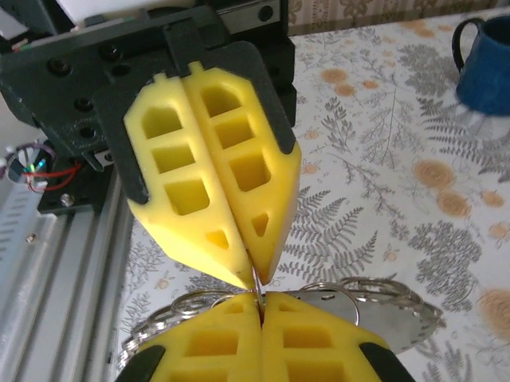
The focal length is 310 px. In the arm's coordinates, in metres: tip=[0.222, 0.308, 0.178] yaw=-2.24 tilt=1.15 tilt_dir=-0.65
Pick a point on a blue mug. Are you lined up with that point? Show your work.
Blue mug: at (484, 83)
Going straight down, the gripper lands at: (261, 309)
Error right in the picture ≈ 0.259 m
Error up in the picture ≈ 0.290 m
Picture right, in the arm's axes = (cos(yaw), sin(yaw)) = (cos(-2.24), sin(-2.24)) = (-0.620, -0.784)
Picture up, in the arm's axes = (-sin(yaw), cos(yaw)) = (0.784, -0.620)
Move = error right × picture right + error up × picture up = 0.259 × (-0.620, -0.784) + 0.290 × (0.784, -0.620) = (0.067, -0.383) m
New position = tip + move = (0.222, 0.308) + (0.067, -0.383) = (0.289, -0.075) m
Distance to move = √(0.067² + (-0.383)²) = 0.389 m
Lined up (within 0.02 m)? 0.389 ≥ 0.02, so no
